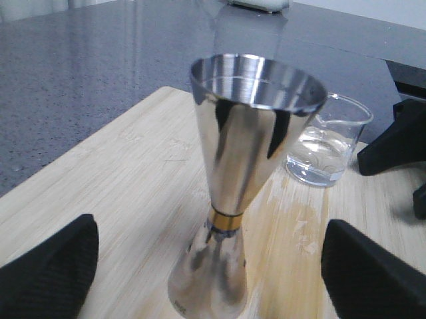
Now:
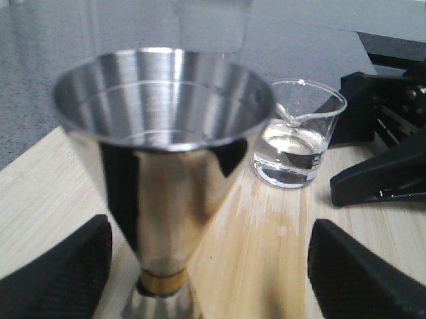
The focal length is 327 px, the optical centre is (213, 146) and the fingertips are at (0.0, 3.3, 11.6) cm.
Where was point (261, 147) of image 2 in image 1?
[294, 150]
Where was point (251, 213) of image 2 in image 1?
[281, 202]
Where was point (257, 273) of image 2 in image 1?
[284, 248]
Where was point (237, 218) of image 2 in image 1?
[268, 205]
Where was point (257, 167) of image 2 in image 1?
[288, 166]
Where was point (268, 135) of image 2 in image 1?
[302, 138]
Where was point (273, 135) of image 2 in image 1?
[306, 139]
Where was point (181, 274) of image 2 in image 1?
[239, 218]
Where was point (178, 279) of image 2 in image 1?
[237, 221]
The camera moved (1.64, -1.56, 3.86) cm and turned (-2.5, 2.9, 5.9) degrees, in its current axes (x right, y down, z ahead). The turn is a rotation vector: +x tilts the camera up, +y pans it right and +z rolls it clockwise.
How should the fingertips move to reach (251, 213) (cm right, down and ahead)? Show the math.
Match in image 1: (281, 202)
Lens distortion: small
Without the rotation = (281, 202) rotated by (2.5, -2.9, -5.9) degrees = (268, 181)
Parallax in y = 181 - 213 = -32 px
Pixels from centre = 181 - 146 = 35 px
Depth = (focal length * move down - pixels from centre * move ahead) / parallax = (327 * (-1.56) - 35 * 3.86) / (-32) = (-510.12 - 135.1) / (-32) = -645.22 / (-32) = 20.2 cm
Right of the camera = (x - centre x) * depth / focal length = (251 - 213) * 20.2 / 327 = 2.3 cm
Down from the camera = (y - centre y) * depth / focal length = (213 - 146) * 20.2 / 327 = 4.1 cm
From the fingertips = (right, down, depth) - fingertips = (2.3, 4.1, 20.2) - (0.0, 3.3, 11.6) = (2.3, 0.8, 8.6) cm
Would closing now pinch that exact spot? no
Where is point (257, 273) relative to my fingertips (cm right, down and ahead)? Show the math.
Match in image 1: (284, 248)
Lens distortion: small
Without the rotation = (284, 248) rotated by (2.5, -2.9, -5.9) degrees = (275, 225)
Parallax in y = 225 - 273 = -48 px
Pixels from centre = 225 - 146 = 79 px
Depth = (focal length * move down - pixels from centre * move ahead) / parallax = (327 * (-1.56) - 79 * 3.86) / (-48) = (-510.12 - 304.94) / (-48) = -815.06 / (-48) = 17.0 cm
Right of the camera = (x - centre x) * depth / focal length = (257 - 213) * 17.0 / 327 = 2.3 cm
Down from the camera = (y - centre y) * depth / focal length = (273 - 146) * 17.0 / 327 = 6.6 cm
From the fingertips = (right, down, depth) - fingertips = (2.3, 6.6, 17.0) - (0.0, 3.3, 11.6) = (2.3, 3.3, 5.4) cm
Would closing now pinch that exact spot? no
